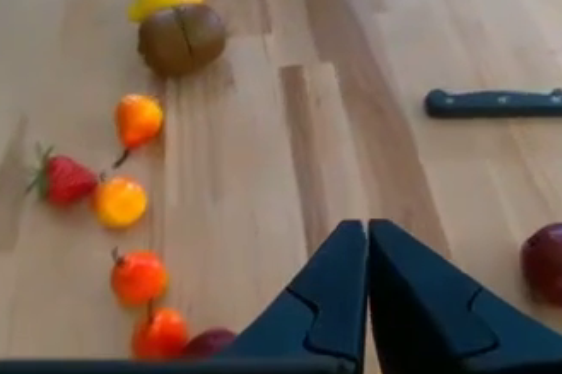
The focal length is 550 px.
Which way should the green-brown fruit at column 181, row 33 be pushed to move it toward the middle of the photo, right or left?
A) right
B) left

A)

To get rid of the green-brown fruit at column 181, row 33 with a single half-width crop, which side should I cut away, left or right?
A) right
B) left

B)

